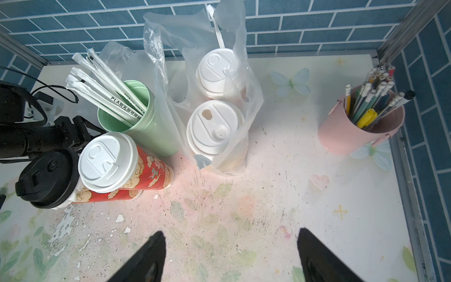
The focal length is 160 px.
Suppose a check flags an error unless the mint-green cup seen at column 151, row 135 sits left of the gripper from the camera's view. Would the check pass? Yes
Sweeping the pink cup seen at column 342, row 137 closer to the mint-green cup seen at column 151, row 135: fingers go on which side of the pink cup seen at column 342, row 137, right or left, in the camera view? Right
